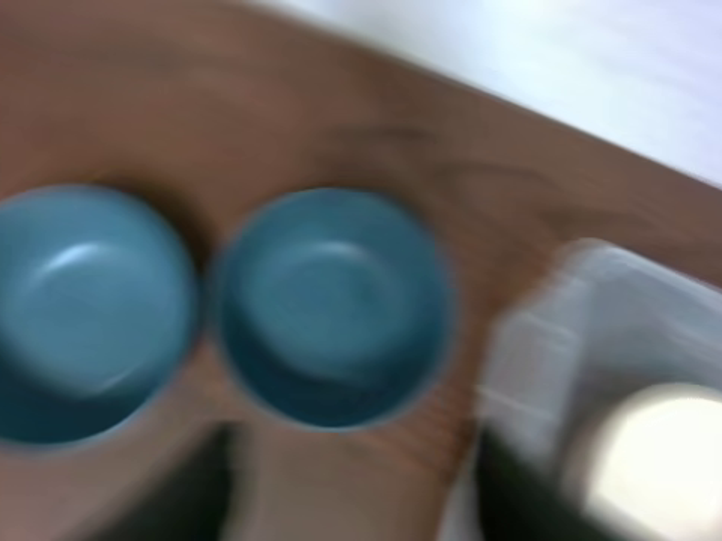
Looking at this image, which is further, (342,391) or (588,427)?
(588,427)

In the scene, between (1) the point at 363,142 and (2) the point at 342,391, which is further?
(1) the point at 363,142

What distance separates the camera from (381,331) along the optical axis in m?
0.400

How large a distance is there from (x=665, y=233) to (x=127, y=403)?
496mm

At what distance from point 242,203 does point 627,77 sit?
332 millimetres

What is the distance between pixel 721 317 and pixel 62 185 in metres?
0.592

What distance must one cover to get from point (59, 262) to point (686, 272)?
55.2 centimetres

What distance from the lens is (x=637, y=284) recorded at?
17.94 inches

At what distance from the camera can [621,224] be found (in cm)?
47.2

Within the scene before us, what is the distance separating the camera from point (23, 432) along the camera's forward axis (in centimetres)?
30.5

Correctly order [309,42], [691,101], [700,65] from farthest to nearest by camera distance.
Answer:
1. [309,42]
2. [691,101]
3. [700,65]

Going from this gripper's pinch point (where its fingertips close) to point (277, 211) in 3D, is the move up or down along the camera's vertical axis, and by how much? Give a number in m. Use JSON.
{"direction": "up", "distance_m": 0.077}

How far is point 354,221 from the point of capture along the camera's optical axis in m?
0.384

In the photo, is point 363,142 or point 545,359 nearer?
point 545,359

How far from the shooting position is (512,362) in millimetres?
413

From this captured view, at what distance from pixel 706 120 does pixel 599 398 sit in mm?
251

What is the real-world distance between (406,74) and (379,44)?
38mm

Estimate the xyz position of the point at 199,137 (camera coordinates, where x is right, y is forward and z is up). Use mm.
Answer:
(-141, 420, 116)

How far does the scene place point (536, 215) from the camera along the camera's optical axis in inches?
18.05

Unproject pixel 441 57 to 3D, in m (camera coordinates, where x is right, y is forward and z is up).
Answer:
(0.073, 0.449, 0.195)

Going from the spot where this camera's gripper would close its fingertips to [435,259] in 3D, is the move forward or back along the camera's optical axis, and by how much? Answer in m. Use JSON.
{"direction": "forward", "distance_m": 0.263}

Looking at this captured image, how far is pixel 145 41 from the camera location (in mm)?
436

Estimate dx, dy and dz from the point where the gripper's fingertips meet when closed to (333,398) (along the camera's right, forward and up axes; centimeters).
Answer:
(-1.6, 26.6, -6.1)

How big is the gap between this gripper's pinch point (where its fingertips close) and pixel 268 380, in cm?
27.5

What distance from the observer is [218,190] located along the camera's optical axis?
41.0 centimetres

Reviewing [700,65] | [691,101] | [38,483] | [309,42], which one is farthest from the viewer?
[309,42]

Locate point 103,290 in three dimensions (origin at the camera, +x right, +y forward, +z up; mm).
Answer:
(-201, 371, -16)
